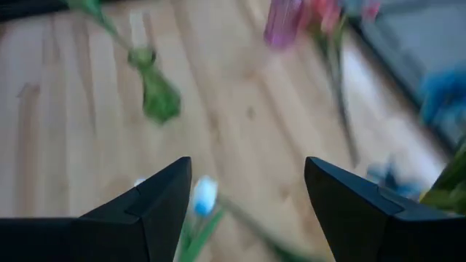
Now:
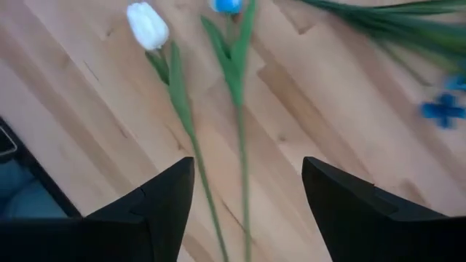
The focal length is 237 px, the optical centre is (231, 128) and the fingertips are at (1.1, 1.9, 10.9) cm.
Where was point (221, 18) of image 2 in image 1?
[195, 217]
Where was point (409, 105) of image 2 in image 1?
out of view
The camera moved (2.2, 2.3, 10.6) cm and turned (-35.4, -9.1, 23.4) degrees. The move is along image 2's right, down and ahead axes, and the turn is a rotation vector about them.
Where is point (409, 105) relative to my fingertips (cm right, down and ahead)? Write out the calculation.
Match in image 1: out of view, so can't triangulate
Depth by eye: about 22.8 cm
Right of the camera: about 17.4 cm
Down from the camera: about -2.2 cm
From the fingertips = (right, down, depth) - fingertips = (17.4, -2.2, 22.8) - (1.1, 1.9, 10.9) = (16.3, -4.1, 11.9) cm
Between the fingers? no
